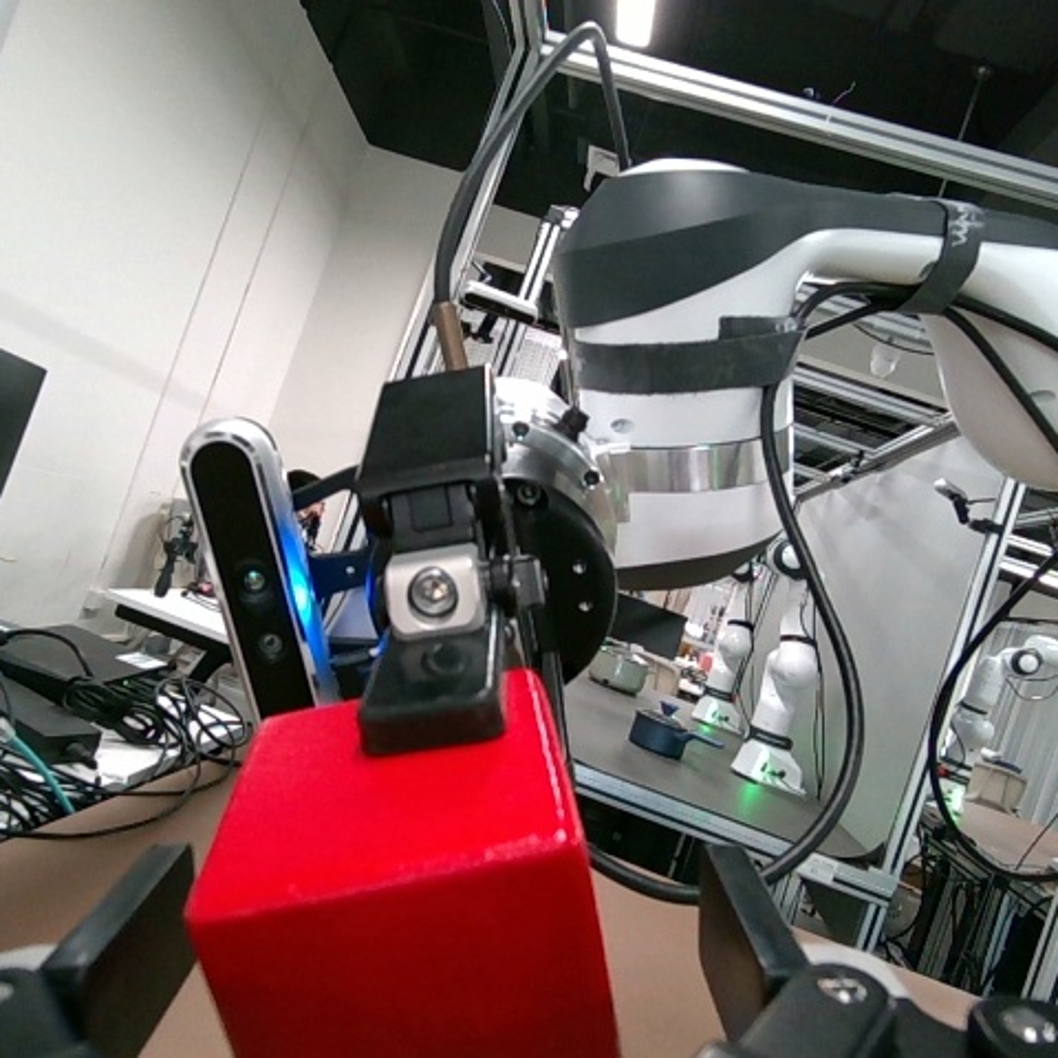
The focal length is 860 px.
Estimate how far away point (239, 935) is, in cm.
10.9
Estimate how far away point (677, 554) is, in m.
0.427
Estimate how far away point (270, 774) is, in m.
0.133
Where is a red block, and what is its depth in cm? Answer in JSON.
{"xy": [393, 904], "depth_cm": 11.0}
